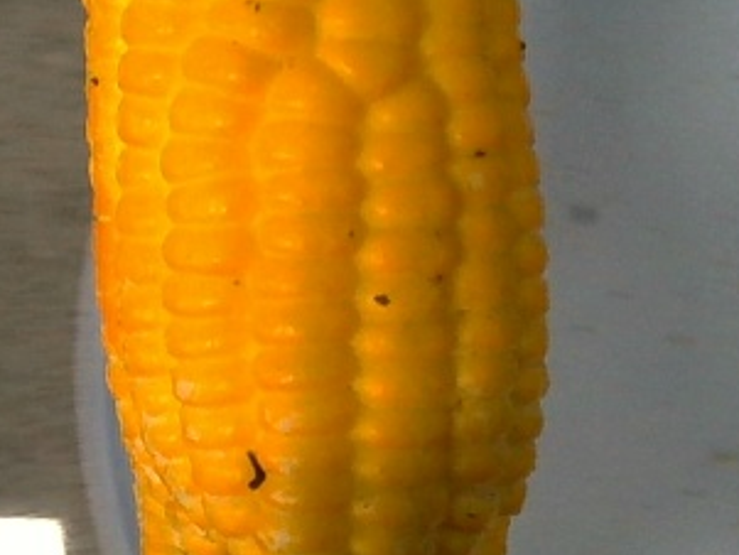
**Question:** how far away is the surface at x=479, y=507 from the camera in this shot
In centimeters, please.
**Answer:** The z-distance from the camera to the surface at x=479, y=507 is 8.8 centimetres.

**Question:** Please tell me the depth of the surface at x=737, y=462 as seen from the camera. In centimeters, please.
**Answer:** The surface at x=737, y=462 sits 17.6 centimetres from the camera.

**Question:** Is the surface at x=276, y=55 less than 20 centimetres from the camera? Yes or no?
**Answer:** yes

